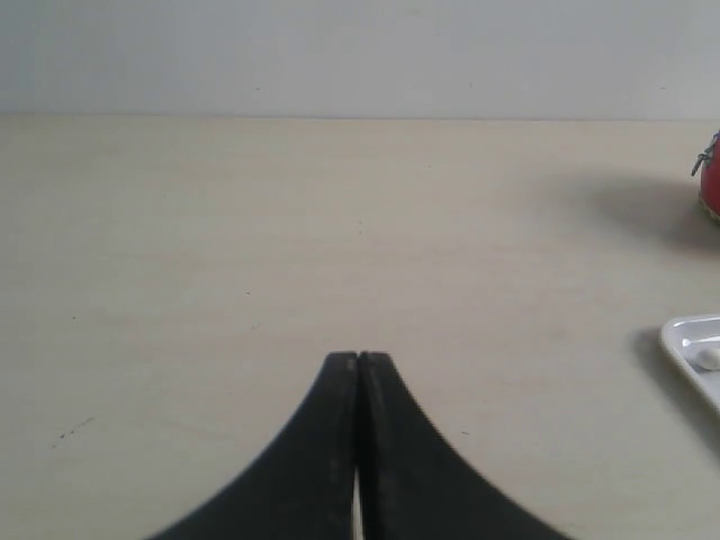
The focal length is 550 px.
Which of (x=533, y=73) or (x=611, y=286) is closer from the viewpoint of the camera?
(x=611, y=286)

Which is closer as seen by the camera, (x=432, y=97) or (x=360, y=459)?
(x=360, y=459)

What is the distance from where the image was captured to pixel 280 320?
377mm

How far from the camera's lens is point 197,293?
39.7 cm

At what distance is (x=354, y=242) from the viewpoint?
0.456 meters

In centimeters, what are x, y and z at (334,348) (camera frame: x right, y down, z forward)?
(-1.5, 6.7, 35.9)

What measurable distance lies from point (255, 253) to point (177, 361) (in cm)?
11.8

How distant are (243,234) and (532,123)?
40.3 centimetres

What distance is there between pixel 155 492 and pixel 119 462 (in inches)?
1.07

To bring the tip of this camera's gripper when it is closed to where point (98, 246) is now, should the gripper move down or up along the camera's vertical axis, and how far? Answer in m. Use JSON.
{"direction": "up", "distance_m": 0.030}

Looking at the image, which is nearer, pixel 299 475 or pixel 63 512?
pixel 299 475

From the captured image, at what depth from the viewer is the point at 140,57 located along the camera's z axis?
0.610m

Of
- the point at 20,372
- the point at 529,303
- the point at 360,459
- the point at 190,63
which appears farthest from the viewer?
the point at 190,63

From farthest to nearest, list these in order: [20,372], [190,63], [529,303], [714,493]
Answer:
1. [190,63]
2. [529,303]
3. [20,372]
4. [714,493]

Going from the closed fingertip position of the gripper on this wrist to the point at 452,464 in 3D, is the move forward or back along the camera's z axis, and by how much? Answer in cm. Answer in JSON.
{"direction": "back", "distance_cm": 4.4}

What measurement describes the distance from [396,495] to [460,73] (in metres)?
0.644

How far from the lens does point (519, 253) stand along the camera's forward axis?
453 mm

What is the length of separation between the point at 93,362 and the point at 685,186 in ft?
1.815

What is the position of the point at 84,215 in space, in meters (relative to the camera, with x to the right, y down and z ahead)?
(-0.230, -0.025, 0.471)

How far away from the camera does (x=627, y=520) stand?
27.5 cm

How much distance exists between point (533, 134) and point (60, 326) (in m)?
0.524

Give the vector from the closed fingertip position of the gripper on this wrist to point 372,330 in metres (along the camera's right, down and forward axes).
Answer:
(0.009, 0.026, 0.254)

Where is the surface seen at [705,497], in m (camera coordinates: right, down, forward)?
(0.179, 0.130, 0.286)

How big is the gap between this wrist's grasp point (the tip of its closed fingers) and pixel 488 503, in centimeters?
5.5

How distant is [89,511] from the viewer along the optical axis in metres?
0.266

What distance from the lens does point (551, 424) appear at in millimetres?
319

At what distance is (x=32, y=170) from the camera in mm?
529
